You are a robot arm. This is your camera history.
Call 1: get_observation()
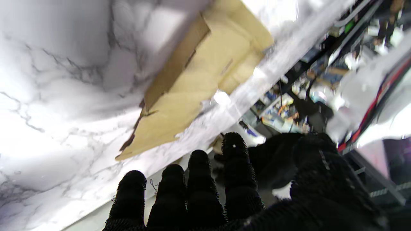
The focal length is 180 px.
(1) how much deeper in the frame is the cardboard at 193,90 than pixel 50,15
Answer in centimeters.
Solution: 18.3 cm
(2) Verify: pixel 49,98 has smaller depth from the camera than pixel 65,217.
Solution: yes
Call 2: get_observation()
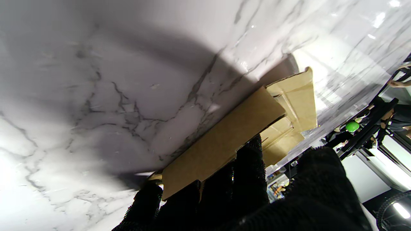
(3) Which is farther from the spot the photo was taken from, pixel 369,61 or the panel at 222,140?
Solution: pixel 369,61
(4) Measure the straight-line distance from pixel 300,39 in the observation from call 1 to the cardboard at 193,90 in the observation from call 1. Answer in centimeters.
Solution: 42.6 cm
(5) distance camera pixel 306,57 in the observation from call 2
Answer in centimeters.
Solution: 12.2 cm
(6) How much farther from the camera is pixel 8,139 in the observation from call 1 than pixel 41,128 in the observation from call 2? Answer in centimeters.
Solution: 6.0 cm
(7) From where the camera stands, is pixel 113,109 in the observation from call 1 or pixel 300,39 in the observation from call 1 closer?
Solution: pixel 113,109 in the observation from call 1
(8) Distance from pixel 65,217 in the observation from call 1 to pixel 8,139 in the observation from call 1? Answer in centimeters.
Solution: 30.1 cm
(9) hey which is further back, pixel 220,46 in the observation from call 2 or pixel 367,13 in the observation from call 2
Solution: pixel 367,13 in the observation from call 2
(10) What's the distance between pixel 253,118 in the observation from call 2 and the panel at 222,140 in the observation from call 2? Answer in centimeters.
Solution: 2.2 cm
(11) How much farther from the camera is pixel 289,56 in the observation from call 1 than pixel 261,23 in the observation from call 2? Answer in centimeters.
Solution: 50.8 cm
